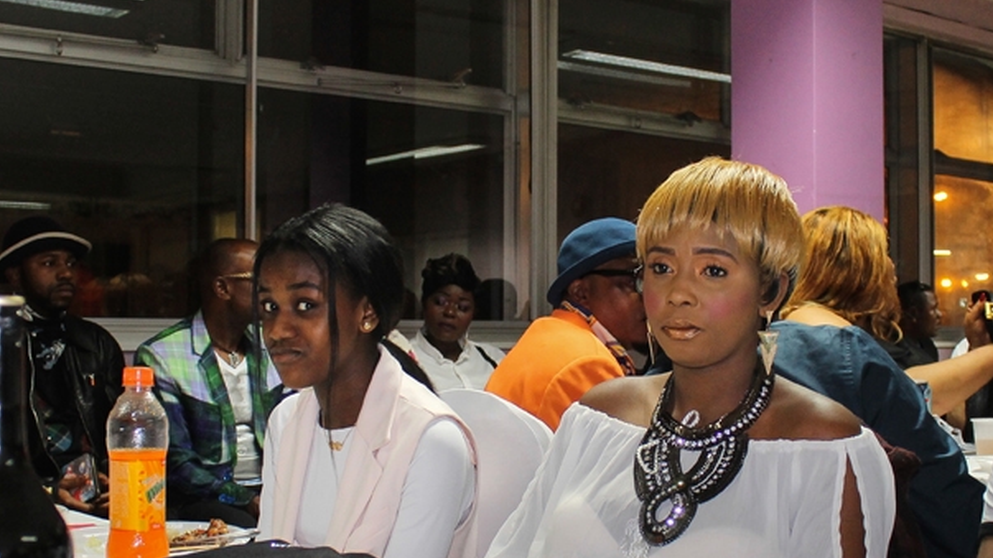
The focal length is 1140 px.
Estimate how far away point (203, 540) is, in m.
2.068
